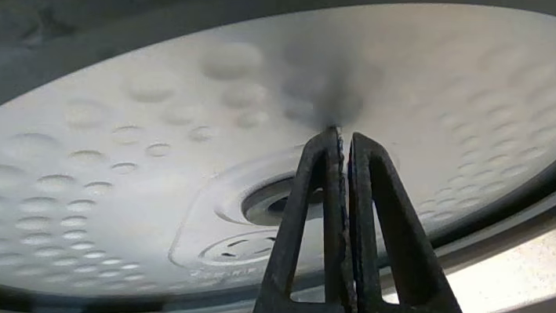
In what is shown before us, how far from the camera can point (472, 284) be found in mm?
619

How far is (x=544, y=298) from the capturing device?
629mm

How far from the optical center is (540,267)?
0.668 meters

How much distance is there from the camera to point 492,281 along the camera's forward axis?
2.071 ft

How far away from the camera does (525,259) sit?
0.671 m

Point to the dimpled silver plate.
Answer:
(99, 142)

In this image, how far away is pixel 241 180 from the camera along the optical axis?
0.153 metres
